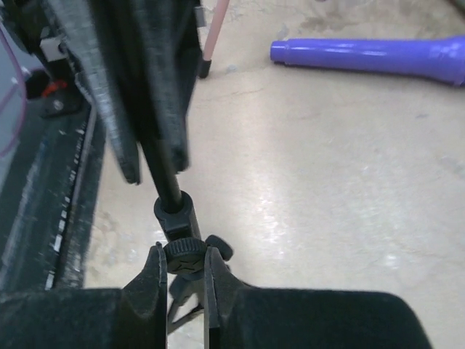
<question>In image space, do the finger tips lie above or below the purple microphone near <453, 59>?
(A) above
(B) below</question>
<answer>B</answer>
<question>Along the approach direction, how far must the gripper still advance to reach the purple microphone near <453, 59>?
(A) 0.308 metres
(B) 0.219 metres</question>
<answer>B</answer>
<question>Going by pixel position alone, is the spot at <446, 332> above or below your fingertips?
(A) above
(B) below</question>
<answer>B</answer>
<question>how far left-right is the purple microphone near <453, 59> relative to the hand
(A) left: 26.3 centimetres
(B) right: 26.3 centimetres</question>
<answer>B</answer>
